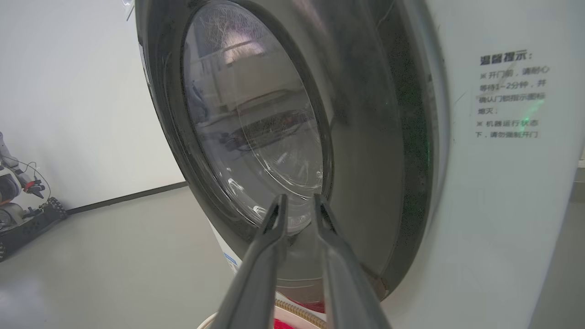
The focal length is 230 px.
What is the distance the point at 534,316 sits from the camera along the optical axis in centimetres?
18.0

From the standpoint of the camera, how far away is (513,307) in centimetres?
18.7

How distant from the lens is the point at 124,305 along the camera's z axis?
77.1cm

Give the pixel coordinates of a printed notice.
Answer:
(509,95)

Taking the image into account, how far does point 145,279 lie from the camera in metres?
0.870

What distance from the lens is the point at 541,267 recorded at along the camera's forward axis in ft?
0.533

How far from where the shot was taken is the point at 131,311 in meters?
0.745

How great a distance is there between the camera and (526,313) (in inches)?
7.25

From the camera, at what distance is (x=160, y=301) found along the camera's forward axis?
0.763m
